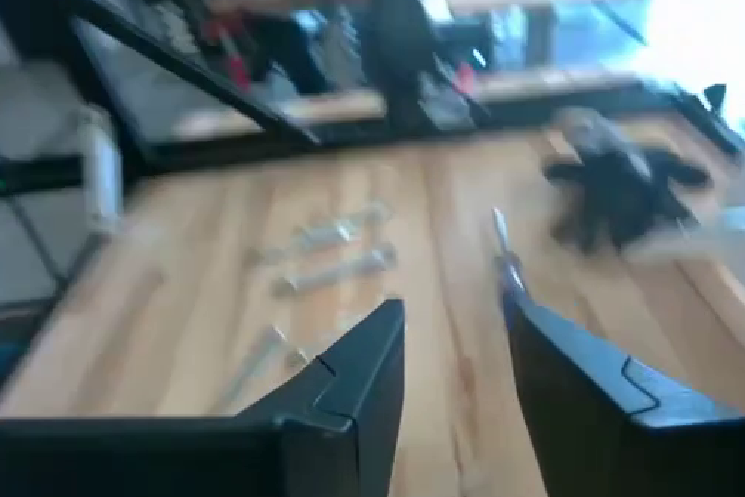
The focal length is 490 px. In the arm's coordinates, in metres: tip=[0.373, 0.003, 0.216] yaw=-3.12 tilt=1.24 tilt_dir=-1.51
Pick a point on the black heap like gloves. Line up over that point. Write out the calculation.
Black heap like gloves: at (617, 182)
Going straight down, the gripper lands: below the picture
Offset right in the picture ≈ 0.154 m
Offset up in the picture ≈ 0.335 m
Picture right, in the arm's axes = (cos(yaw), sin(yaw)) = (cos(-3.12), sin(-3.12)) = (-1.000, -0.022)
Picture up, in the arm's axes = (-sin(yaw), cos(yaw)) = (0.022, -1.000)
Move = offset right · picture right + offset up · picture up = 0.154 · (-1.000, -0.022) + 0.335 · (0.022, -1.000) = (-0.147, -0.338) m
Goal = tip + move = (0.373, 0.003) + (-0.147, -0.338) = (0.226, -0.335) m
Distance to move = √((-0.147)² + (-0.338)²) = 0.369 m
Lined up before moving (within 0.02 m)? 0.369 ≥ 0.02, so no
